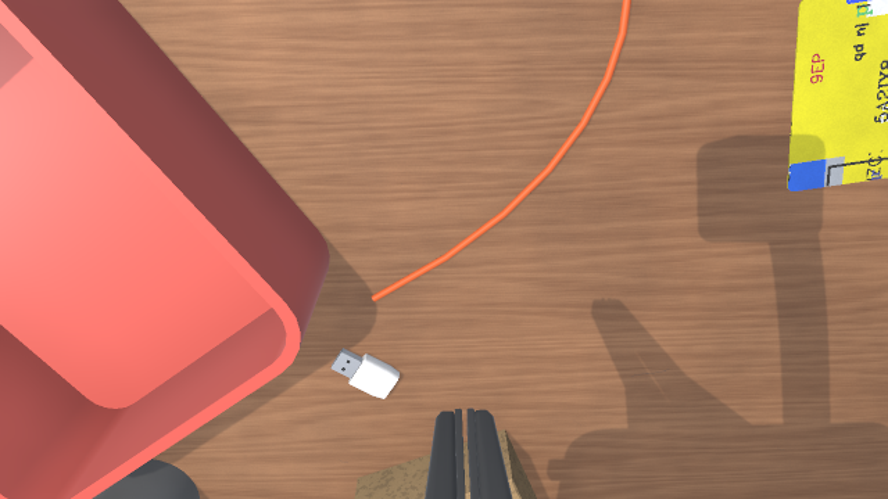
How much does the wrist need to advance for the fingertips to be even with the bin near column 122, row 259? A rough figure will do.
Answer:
About 7in.
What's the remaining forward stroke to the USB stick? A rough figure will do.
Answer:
About 6in.
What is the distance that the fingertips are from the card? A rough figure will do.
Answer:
About 10in.
